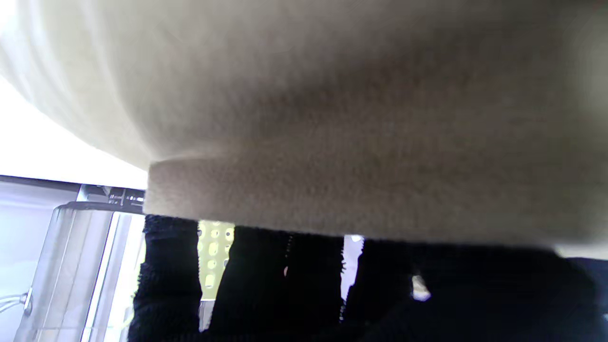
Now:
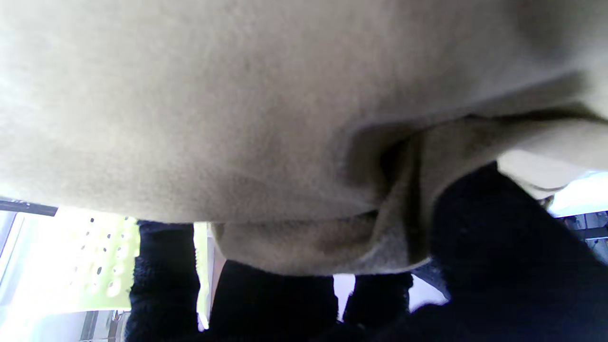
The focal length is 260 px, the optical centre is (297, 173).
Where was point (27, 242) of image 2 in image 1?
[124, 237]
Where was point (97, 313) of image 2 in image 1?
hidden
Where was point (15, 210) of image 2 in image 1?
[113, 210]
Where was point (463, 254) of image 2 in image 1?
on the gripper
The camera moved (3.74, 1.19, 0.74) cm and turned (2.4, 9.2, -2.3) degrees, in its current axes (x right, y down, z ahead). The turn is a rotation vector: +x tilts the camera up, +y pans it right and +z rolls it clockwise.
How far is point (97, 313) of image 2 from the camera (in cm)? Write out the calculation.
Match in image 1: hidden, so can't triangulate
Depth by eye ≈ 44.1 cm
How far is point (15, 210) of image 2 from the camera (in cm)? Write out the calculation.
Match in image 1: (113, 210)
Lens distortion: too large to triangulate
Depth by eye ≈ 41.9 cm
